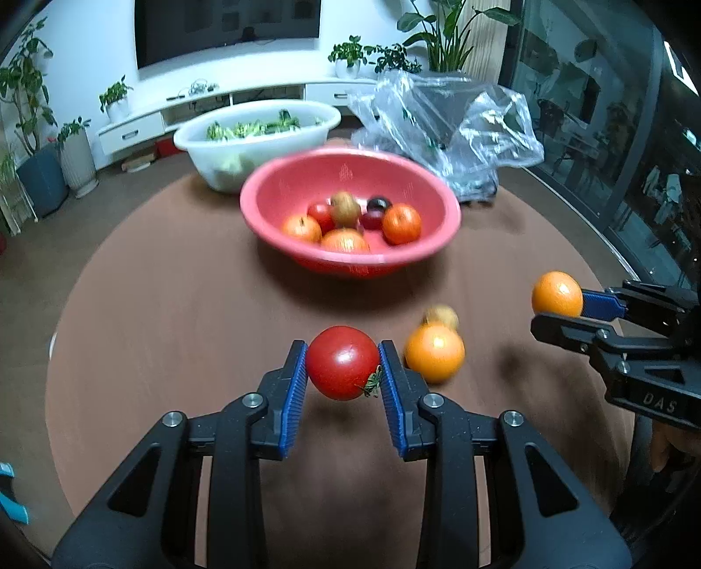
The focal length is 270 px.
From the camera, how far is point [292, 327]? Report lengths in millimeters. ~198 mm
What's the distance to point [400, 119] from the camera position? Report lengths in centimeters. ~28.2 cm
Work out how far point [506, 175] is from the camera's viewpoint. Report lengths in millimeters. ~1644 mm
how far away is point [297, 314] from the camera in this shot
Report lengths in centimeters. ~20.6 cm
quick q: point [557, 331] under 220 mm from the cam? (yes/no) yes
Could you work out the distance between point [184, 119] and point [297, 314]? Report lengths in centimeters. ~202.4 cm
